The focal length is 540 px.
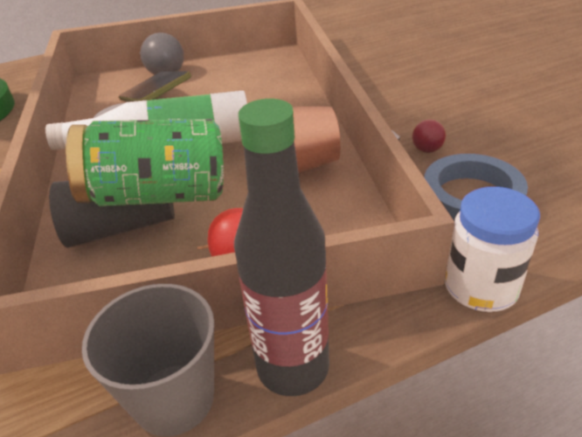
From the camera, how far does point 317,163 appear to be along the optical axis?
599 millimetres

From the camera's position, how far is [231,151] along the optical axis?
2.240 ft

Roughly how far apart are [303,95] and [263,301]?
1.629 ft

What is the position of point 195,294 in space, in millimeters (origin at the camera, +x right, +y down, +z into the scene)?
(-69, 55, 389)

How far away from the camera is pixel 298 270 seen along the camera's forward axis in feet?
1.084

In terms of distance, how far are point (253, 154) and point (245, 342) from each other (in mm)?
215

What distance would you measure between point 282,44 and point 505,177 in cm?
49.7

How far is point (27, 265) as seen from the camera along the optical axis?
53.8cm

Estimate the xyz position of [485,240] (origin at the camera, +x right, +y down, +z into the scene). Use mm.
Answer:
(151, 17, 417)

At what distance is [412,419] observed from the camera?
1141 millimetres

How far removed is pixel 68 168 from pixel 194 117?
20.0cm

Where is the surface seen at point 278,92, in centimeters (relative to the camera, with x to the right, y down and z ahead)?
(-1.9, -18.7, 79.9)

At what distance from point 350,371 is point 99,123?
30.3 centimetres

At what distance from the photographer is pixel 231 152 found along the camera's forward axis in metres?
0.681

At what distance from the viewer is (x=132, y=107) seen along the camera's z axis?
622 millimetres

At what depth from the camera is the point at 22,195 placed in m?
0.560

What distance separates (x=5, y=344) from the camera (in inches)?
16.82

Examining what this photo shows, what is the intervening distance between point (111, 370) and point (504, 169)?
0.442 metres
